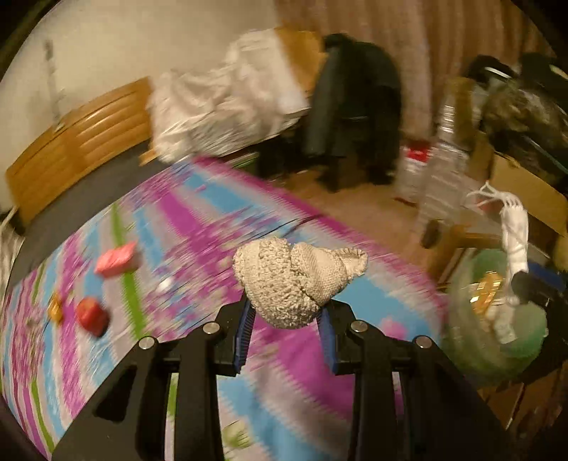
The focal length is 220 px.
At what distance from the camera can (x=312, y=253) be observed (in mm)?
96

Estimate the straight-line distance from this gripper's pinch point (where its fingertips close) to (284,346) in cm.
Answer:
17.6

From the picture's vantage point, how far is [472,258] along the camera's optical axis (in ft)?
1.000

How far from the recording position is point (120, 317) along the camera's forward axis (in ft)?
1.015

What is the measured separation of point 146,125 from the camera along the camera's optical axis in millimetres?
1284

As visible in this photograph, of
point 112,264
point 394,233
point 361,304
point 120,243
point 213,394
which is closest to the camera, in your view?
point 213,394

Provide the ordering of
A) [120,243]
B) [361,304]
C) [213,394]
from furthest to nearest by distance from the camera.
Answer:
[120,243], [361,304], [213,394]

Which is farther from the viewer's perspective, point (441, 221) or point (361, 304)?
point (441, 221)

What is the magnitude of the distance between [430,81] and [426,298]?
1.186 meters

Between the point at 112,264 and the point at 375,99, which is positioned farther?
the point at 375,99

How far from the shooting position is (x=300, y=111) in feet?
3.819

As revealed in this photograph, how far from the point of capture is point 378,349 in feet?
0.207

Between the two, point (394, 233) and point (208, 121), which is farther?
point (394, 233)

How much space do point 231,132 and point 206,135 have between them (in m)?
0.142

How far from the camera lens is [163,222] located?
521mm

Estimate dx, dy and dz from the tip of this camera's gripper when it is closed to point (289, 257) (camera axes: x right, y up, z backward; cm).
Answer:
(0.2, 2.5, 3.7)

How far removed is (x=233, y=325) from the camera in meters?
0.082

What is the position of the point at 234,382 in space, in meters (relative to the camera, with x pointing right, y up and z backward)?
(-0.066, -0.190, -0.229)

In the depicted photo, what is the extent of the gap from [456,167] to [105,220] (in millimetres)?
1478

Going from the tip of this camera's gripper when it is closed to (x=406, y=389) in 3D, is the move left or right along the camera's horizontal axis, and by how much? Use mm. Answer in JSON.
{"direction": "right", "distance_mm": 42}

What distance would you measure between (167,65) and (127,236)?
1596 millimetres

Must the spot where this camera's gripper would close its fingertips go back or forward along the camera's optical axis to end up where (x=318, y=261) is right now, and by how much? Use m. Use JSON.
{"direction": "back", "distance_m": 0.036}

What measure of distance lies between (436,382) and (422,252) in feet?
3.900

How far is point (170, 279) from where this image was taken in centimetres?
37.1

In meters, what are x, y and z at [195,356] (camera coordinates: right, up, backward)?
(-0.031, -0.041, -0.061)

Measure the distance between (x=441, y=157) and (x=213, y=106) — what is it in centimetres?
124.1

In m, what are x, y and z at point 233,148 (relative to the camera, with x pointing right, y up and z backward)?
(-0.294, 0.487, -1.129)
